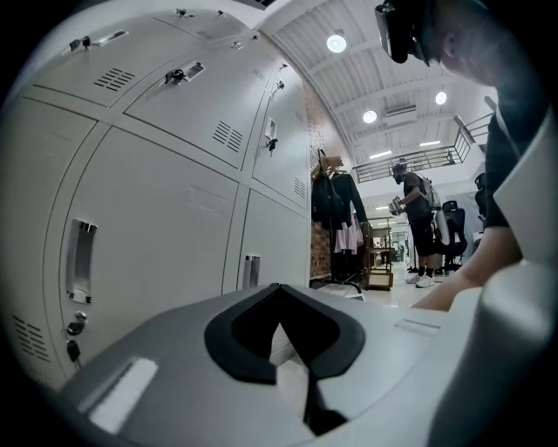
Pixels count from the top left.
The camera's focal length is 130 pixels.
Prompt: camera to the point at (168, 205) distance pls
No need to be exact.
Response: Approximately 16 centimeters

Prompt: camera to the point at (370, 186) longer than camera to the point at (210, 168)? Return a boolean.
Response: True

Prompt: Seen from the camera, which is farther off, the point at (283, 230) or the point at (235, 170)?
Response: The point at (283, 230)

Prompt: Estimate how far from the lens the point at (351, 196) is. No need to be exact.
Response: Approximately 140 centimeters

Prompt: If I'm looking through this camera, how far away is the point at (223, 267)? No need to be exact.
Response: Approximately 22 centimeters

